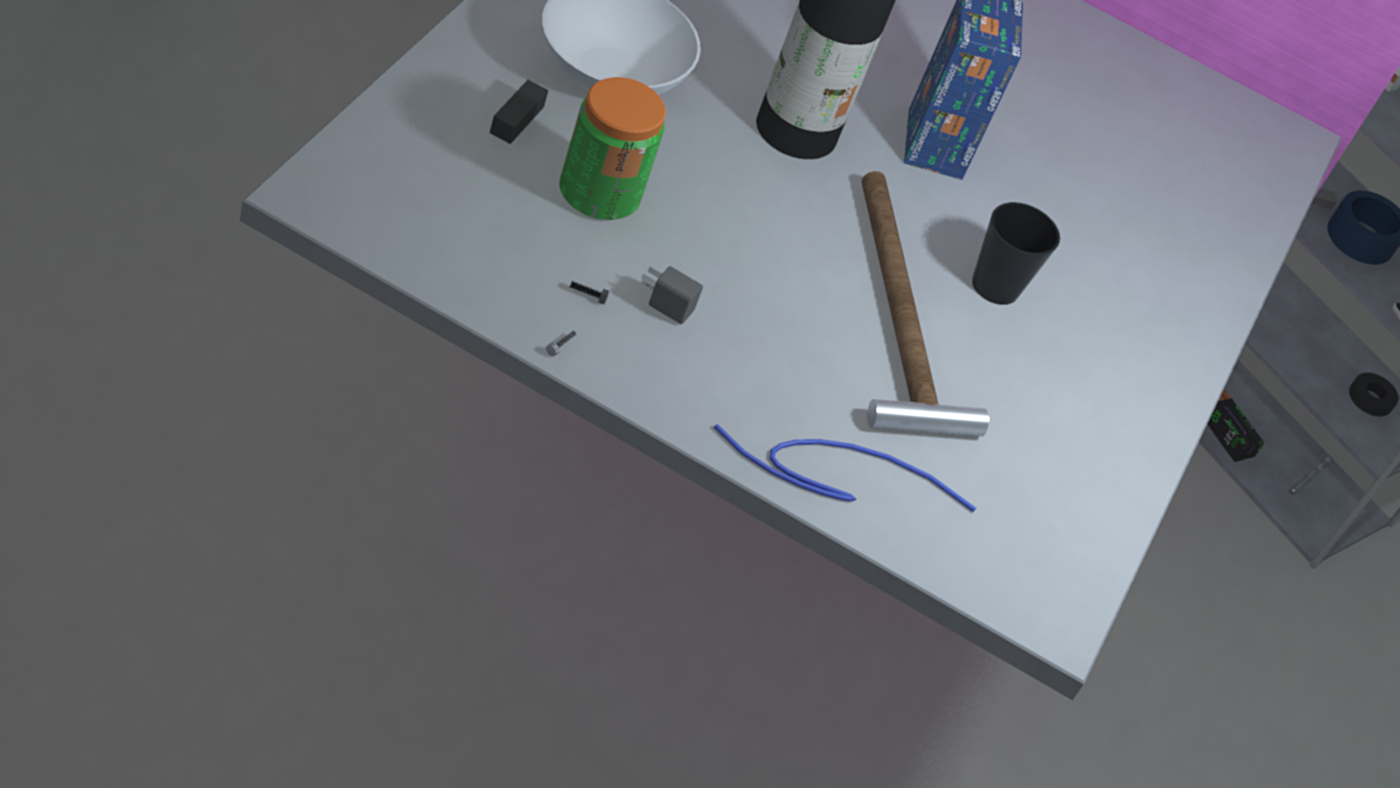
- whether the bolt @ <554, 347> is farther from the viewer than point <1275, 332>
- no
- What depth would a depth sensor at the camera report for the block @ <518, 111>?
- 2.12 m
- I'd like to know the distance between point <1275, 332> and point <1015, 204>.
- 1.29 m
